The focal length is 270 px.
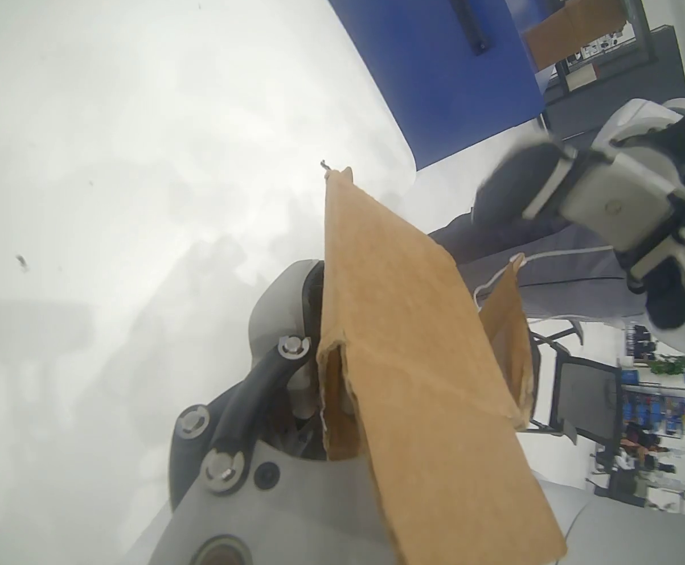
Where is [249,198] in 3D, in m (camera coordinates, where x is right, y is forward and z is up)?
(-0.102, 0.293, 0.091)

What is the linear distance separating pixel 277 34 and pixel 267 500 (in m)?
0.47

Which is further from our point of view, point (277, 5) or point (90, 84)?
point (277, 5)

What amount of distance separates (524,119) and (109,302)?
0.65 meters

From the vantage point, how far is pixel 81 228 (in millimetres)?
196

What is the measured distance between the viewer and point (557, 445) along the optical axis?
2.81 m

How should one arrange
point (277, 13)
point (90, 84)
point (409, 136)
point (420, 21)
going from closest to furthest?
point (90, 84) → point (277, 13) → point (420, 21) → point (409, 136)

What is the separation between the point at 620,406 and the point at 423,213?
168.9 centimetres

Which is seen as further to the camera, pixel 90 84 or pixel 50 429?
pixel 90 84

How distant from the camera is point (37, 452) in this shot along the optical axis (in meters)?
0.16

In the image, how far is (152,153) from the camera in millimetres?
235

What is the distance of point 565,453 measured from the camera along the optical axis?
292.9 cm

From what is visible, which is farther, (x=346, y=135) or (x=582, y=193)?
(x=346, y=135)

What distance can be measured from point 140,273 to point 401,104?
1.799 ft

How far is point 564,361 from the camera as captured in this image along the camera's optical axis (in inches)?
63.85

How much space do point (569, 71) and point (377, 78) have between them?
151.2 cm

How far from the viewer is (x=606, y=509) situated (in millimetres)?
264

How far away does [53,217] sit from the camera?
0.607ft

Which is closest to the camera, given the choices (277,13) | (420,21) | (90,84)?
(90,84)

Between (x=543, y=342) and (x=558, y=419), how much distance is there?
16.75 inches

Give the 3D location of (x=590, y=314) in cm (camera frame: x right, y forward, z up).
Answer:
(56.8, 62.1, -7.4)

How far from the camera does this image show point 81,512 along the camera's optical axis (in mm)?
174

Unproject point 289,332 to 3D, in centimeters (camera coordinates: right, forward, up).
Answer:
(-1.9, 9.8, -1.8)
